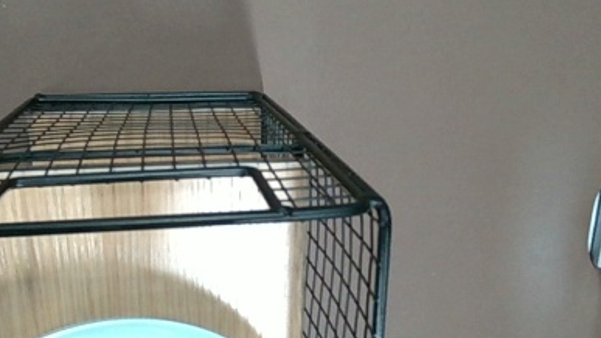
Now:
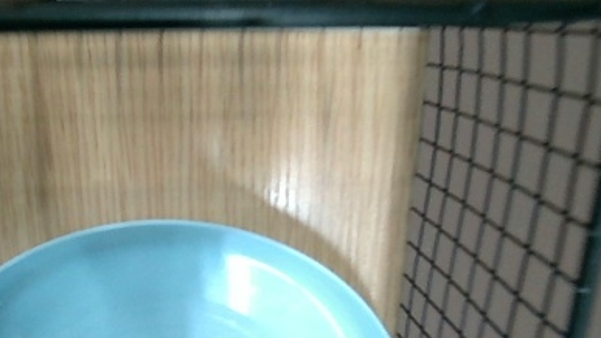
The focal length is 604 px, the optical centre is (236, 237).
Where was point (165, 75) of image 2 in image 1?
[117, 200]
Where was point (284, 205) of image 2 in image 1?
[209, 287]
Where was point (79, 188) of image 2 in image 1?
[57, 278]
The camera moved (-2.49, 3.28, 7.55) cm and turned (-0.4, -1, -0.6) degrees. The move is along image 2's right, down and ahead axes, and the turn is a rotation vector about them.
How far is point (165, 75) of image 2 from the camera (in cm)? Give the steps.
Match in image 1: (117, 200)
Lens distortion: small
With the camera's turn undone = (117, 200) rotated by (0.4, 1, 0.6) degrees = (128, 195)
Disparity in y = 195 - 75 = 120 px
Pixels from centre = 195 - 237 = -42 px
Depth = (focal length × move down - pixels from centre × move ahead) / disparity = (604 × 3.28 - (-42) × 7.55) / 120 = (1981.12 - (-317.1)) / 120 = 2298.22 / 120 = 19.2 cm
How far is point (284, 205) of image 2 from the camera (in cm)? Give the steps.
Match in image 1: (209, 287)
Lens distortion: small
With the camera's turn undone = (209, 287) rotated by (0.4, 1, 0.6) degrees = (219, 282)
Disparity in y = 282 - 205 = 77 px
Pixels from centre = 282 - 237 = 45 px
Depth = (focal length × move down - pixels from centre × move ahead) / disparity = (604 × 3.28 - 45 × 7.55) / 77 = (1981.12 - 339.75) / 77 = 1641.37 / 77 = 21.3 cm
